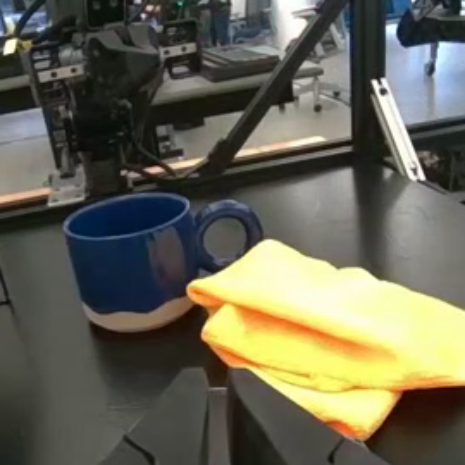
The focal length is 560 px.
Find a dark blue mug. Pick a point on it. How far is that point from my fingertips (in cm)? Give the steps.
Where the fingertips would meet: at (218, 397), depth ≈ 11.0 cm
Dark blue mug: at (140, 254), depth ≈ 41.7 cm
Forward = object depth − fingertip depth = 41.7 − 11.0 = 30.7 cm
Right of the fingertips ≈ -3.0 cm
Down from the fingertips ≈ -5.3 cm
Straight-line distance = √(forward² + right² + down²) = √(30.7² + (-3.0)² + (-5.3)²) = 31.3 cm
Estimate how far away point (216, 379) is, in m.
0.383
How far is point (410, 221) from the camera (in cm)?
55.2
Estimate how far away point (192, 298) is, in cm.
42.3
